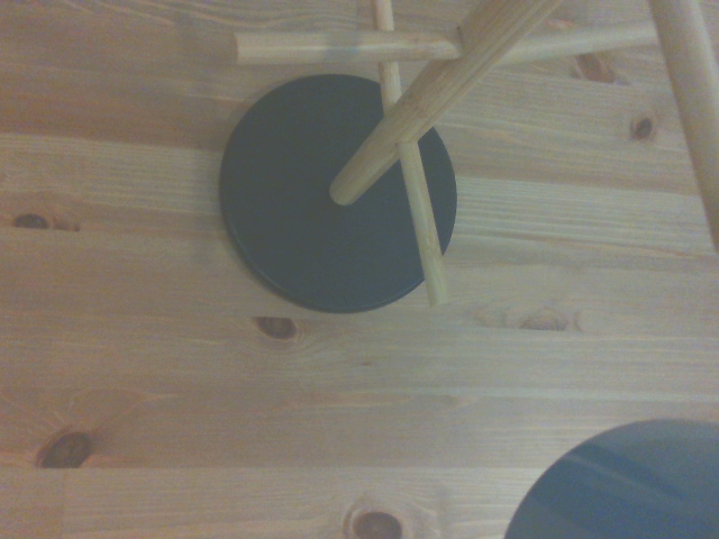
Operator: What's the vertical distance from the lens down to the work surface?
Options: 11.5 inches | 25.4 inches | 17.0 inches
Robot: 17.0 inches
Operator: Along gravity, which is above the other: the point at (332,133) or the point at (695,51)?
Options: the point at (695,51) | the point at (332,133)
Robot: the point at (695,51)
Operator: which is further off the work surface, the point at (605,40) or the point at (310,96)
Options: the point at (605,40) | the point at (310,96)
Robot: the point at (605,40)
